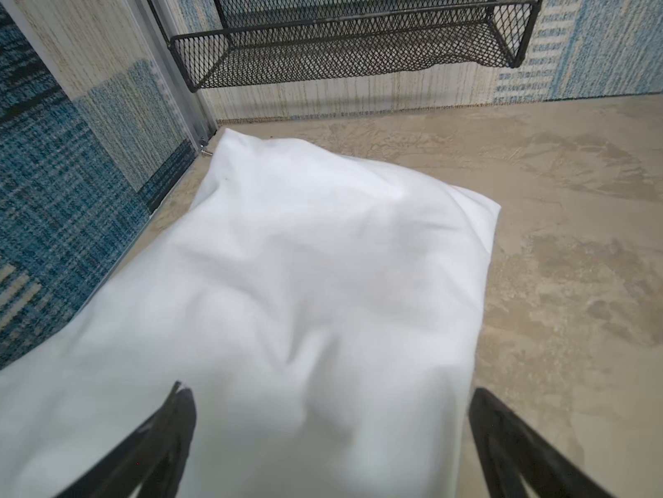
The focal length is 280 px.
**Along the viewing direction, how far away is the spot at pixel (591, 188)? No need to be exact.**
about 25 cm

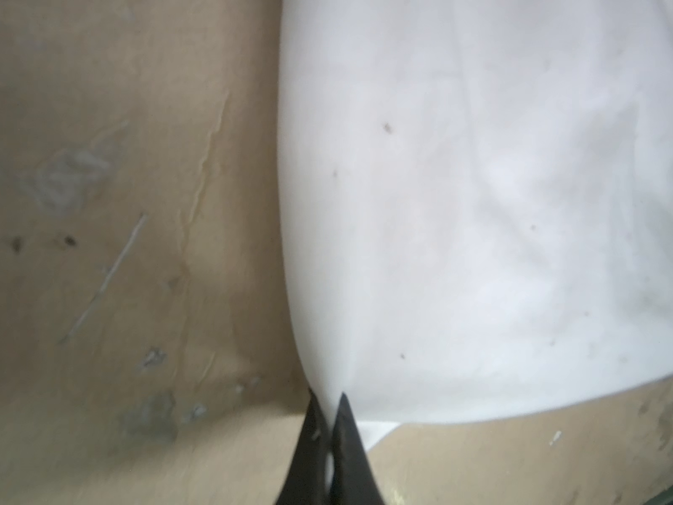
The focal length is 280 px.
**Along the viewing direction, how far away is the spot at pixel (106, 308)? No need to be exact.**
about 8 cm

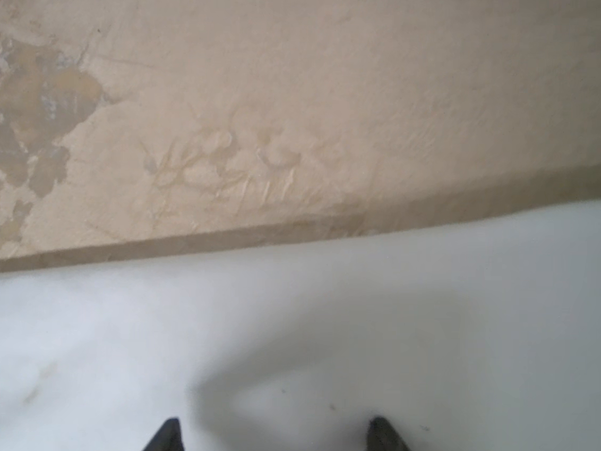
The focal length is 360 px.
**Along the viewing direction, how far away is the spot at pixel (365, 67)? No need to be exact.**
about 11 cm

